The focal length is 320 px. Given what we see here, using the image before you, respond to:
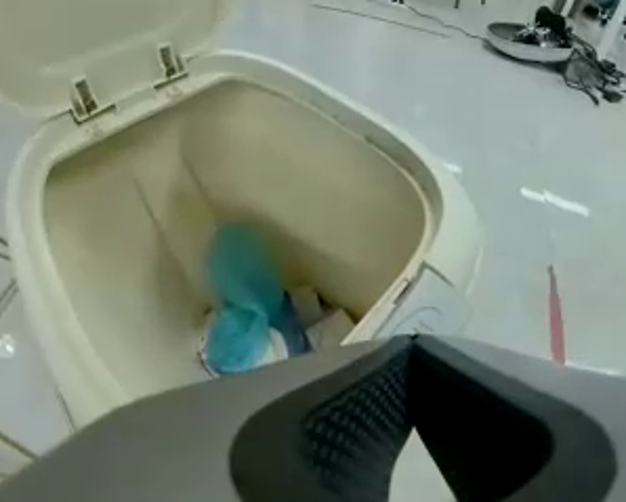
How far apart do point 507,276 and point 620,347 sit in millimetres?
283

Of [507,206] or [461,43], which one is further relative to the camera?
[461,43]

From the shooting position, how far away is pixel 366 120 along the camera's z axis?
185 millimetres

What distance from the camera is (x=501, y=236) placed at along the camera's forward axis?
1.939 feet

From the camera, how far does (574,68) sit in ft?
3.002

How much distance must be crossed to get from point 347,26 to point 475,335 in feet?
4.399

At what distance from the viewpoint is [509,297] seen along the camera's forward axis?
1.711ft

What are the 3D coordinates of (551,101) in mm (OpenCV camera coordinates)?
(883, -553, 873)

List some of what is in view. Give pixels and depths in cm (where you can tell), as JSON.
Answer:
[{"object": "hinges", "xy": [76, 99]}, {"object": "trash bin", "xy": [442, 238], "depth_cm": 13.2}]

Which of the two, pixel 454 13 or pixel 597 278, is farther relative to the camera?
pixel 454 13

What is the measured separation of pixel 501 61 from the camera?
3.389 feet

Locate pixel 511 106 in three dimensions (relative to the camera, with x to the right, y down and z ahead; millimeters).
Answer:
(662, -490, 854)

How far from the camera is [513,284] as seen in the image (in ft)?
1.745

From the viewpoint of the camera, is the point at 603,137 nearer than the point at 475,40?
Yes

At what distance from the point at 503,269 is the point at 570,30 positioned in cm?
127.9

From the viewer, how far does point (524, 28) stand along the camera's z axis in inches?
40.53

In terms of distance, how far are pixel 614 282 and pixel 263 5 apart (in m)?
1.812

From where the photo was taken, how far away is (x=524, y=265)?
549 millimetres
